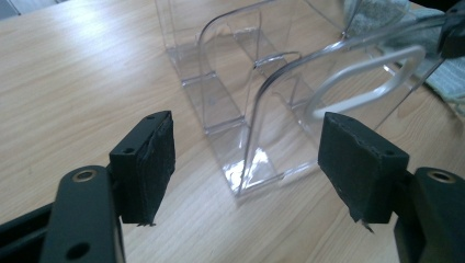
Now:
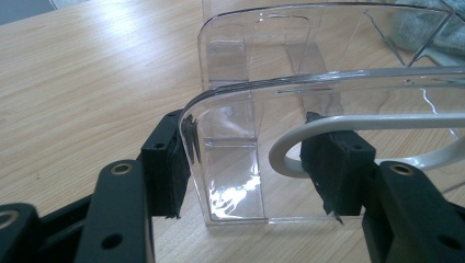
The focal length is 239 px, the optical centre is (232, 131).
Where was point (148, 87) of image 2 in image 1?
[128, 84]
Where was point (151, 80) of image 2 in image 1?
[131, 77]
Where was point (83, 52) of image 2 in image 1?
[61, 53]
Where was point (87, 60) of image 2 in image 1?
[65, 62]
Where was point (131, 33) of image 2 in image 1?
[106, 34]
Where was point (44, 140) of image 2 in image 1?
[32, 138]
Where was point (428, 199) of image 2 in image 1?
on the gripper
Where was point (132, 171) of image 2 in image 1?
on the gripper
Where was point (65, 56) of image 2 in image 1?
[42, 58]
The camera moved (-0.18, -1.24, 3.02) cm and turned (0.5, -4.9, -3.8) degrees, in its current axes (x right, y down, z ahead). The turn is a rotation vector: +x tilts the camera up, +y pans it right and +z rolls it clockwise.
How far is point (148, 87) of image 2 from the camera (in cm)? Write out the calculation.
In image 1: (128, 84)
Lens distortion: small
Corrected for the turn = (128, 84) rotated by (-0.5, 4.9, 3.8) degrees = (155, 82)
Disparity in x = 155 - 148 = 7 px, too small to triangulate
Estimated depth ~ 27.1 cm
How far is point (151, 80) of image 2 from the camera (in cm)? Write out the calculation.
In image 1: (131, 77)
Lens distortion: small
Corrected for the turn = (131, 77) rotated by (-0.5, 4.9, 3.8) degrees = (158, 75)
Disparity in x = 158 - 151 = 7 px, too small to triangulate
Estimated depth ~ 27.8 cm
